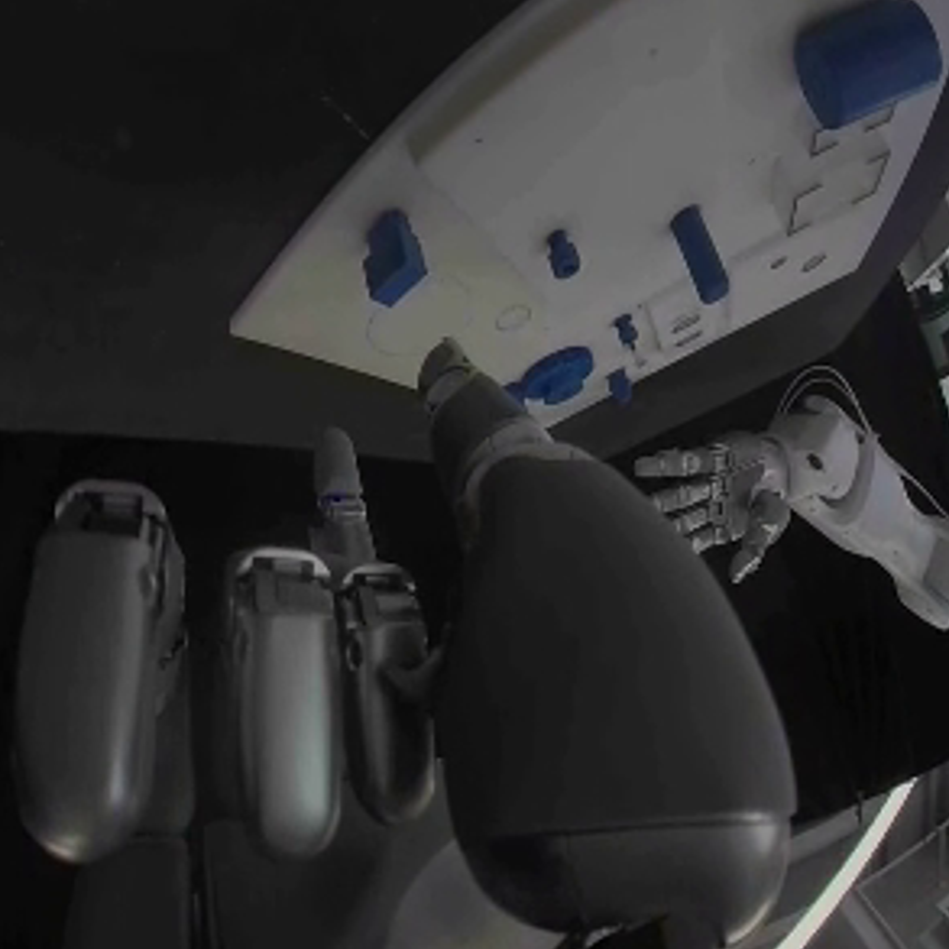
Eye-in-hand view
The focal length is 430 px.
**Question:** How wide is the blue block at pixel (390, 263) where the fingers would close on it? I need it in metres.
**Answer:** My estimate is 0.023 m.

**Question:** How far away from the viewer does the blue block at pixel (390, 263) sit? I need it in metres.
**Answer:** The depth is 0.156 m.

